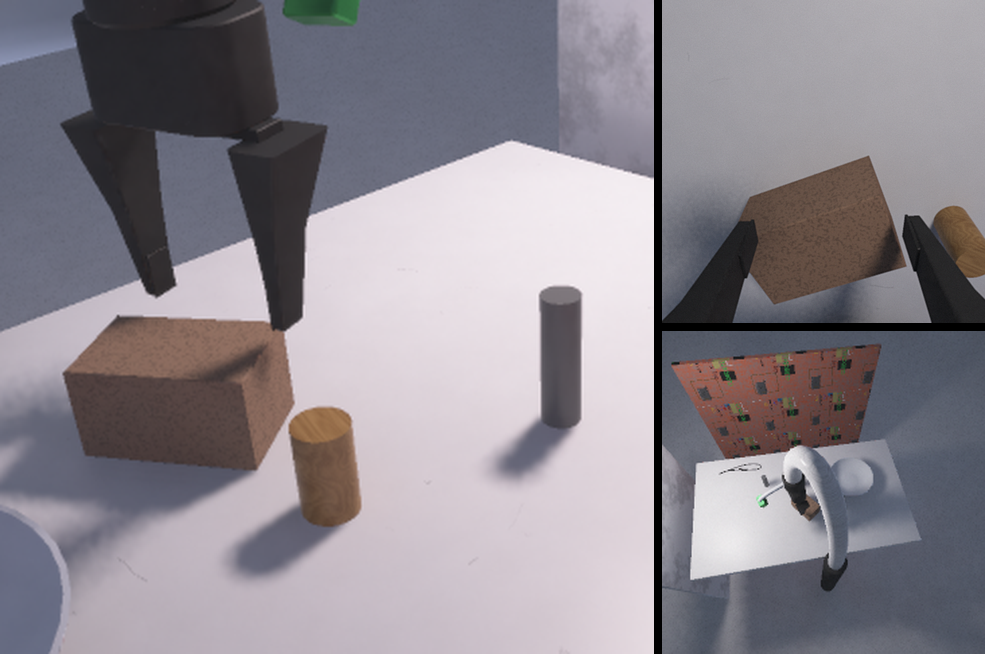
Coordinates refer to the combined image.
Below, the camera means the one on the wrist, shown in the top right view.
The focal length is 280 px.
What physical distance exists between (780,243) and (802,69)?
113 millimetres

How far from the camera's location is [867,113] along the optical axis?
0.641 ft

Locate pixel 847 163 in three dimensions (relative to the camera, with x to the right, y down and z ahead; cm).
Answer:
(1.8, 0.2, 21.1)

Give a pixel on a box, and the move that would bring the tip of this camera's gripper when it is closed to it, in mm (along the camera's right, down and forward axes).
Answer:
(823, 232), offset (-4, 6, 14)

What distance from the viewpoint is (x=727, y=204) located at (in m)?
0.234

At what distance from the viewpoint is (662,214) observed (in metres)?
0.240

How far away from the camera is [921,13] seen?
0.166 m

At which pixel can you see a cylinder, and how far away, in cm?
(964, 241), 19.5 cm

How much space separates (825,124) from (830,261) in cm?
9.4

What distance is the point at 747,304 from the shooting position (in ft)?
0.955

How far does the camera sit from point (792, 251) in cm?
18.3

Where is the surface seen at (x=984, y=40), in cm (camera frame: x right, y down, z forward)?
(10.2, -7.7, 17.1)

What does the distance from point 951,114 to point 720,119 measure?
162mm

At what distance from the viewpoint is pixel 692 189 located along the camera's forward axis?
228mm

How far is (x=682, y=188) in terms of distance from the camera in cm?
22.8
